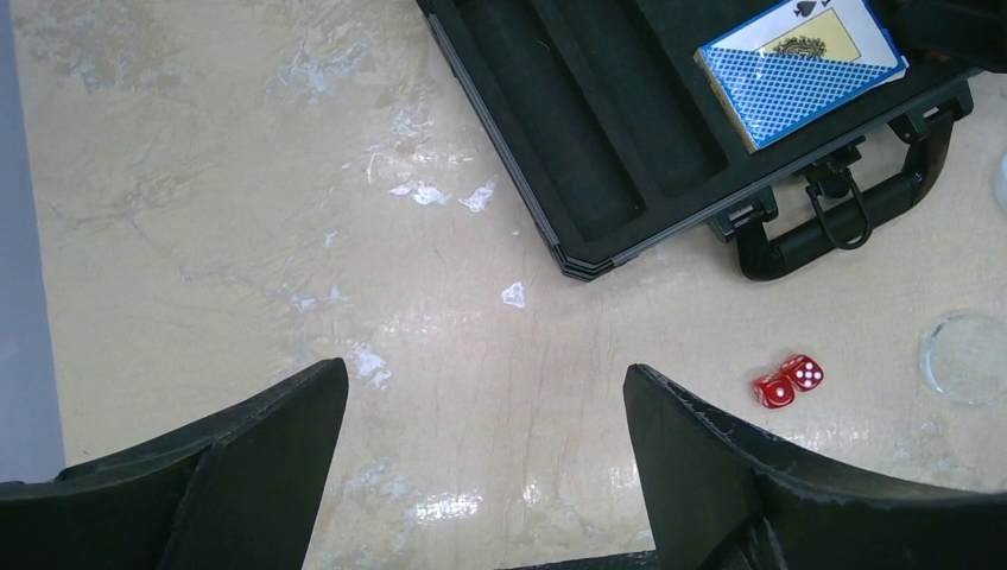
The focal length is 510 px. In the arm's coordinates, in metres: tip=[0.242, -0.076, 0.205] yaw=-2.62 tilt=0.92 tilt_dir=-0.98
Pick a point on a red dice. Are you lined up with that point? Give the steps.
Red dice: at (802, 371)
Going straight down, the gripper lands at: (522, 345)
Offset right in the image ≈ 0.175 m
Offset up in the image ≈ -0.013 m
Image right, in the arm's axes = (cos(yaw), sin(yaw)) = (cos(-2.62), sin(-2.62)) = (-0.867, -0.498)
Image up, in the arm's axes = (-sin(yaw), cos(yaw)) = (0.498, -0.867)
Move = offset right × image right + offset up × image up = 0.175 × (-0.867, -0.498) + (-0.013) × (0.498, -0.867) = (-0.158, -0.076) m
New position = tip + move = (0.242, -0.076) + (-0.158, -0.076) = (0.084, -0.152) m
Distance to move = √((-0.158)² + (-0.076)²) = 0.175 m
Lined up (within 0.02 m)? 0.175 ≥ 0.02, so no
